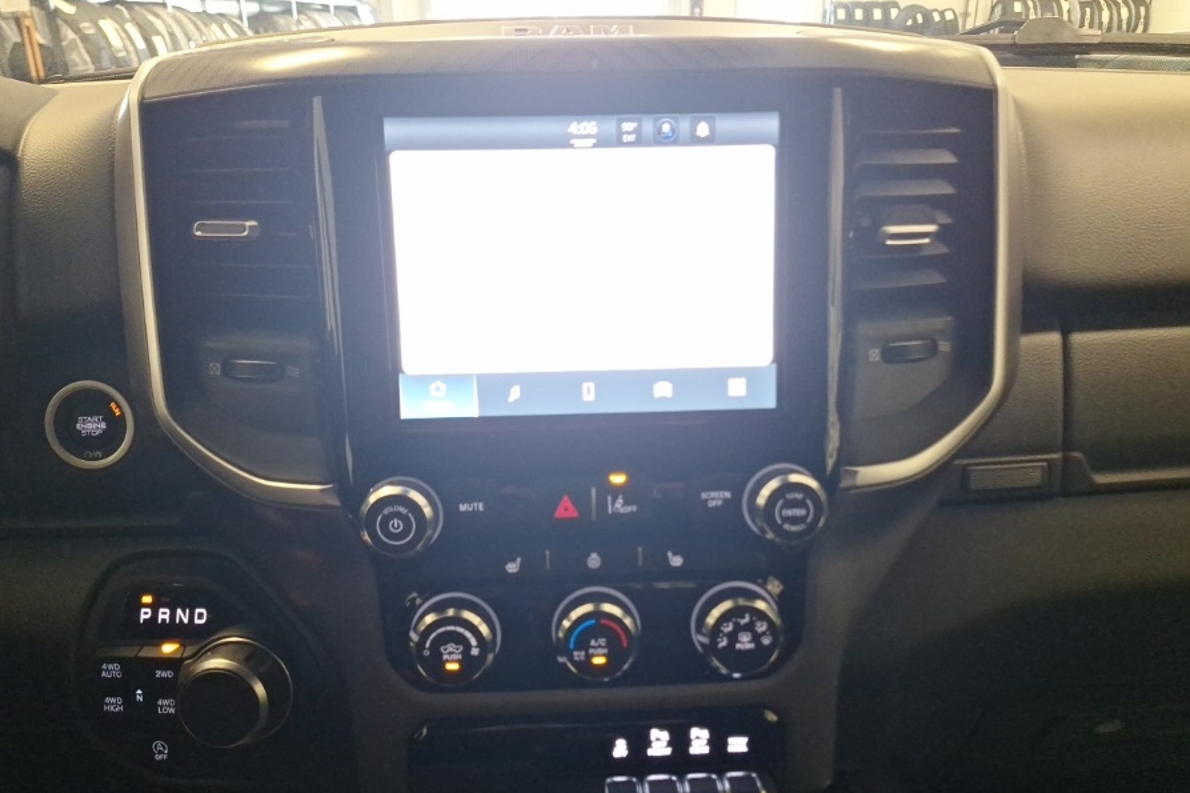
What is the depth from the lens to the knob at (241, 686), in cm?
45.6
